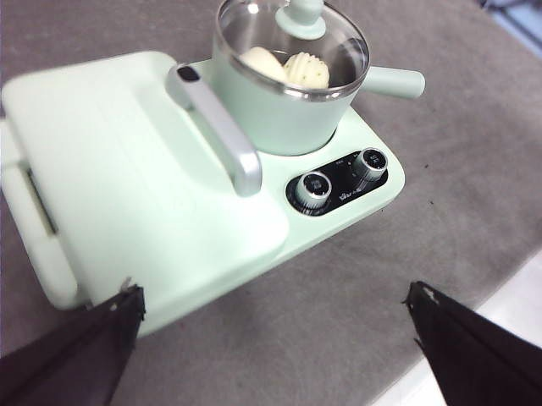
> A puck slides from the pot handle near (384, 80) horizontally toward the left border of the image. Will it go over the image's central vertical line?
Yes
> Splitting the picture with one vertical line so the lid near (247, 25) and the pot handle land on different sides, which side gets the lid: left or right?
Left
